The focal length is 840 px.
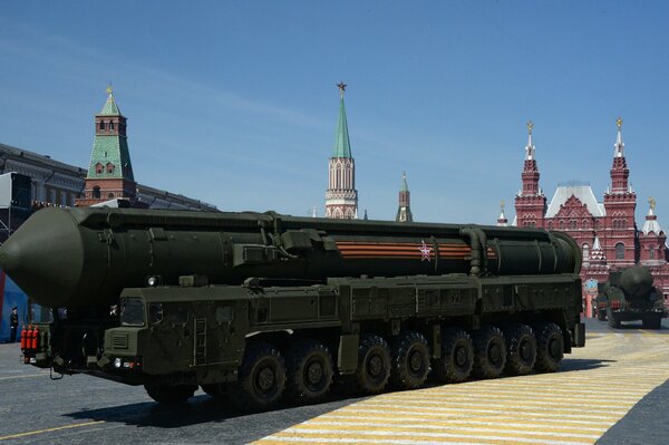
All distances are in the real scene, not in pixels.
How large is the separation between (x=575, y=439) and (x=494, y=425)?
140 cm

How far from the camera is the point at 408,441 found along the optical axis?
1109 centimetres

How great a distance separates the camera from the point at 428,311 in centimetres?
1728

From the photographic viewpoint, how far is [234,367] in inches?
534

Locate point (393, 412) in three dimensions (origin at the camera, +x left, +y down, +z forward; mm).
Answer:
(-949, 3074, 13688)

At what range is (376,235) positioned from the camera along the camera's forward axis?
17453 millimetres

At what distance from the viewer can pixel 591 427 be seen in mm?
12211

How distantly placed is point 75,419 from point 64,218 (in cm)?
322

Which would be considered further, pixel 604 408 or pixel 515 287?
pixel 515 287

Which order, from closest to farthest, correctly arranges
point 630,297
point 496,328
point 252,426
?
point 252,426
point 496,328
point 630,297

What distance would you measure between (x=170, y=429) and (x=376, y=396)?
187 inches

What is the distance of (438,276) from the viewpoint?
1848cm

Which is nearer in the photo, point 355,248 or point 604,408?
point 604,408

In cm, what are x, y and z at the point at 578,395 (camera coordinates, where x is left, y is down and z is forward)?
(-453, 322, 1570)

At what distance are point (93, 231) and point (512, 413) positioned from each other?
7218mm

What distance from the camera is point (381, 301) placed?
53.7 ft

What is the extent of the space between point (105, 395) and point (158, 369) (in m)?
4.77

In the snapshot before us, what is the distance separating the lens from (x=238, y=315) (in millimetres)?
13711

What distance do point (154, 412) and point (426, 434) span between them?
5120 mm

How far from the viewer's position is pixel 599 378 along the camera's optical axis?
744 inches

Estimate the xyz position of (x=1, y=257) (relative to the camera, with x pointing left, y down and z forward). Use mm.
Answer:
(5280, 548, 13391)

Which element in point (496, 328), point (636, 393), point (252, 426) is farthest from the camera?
point (496, 328)

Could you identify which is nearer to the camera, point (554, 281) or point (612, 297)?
point (554, 281)
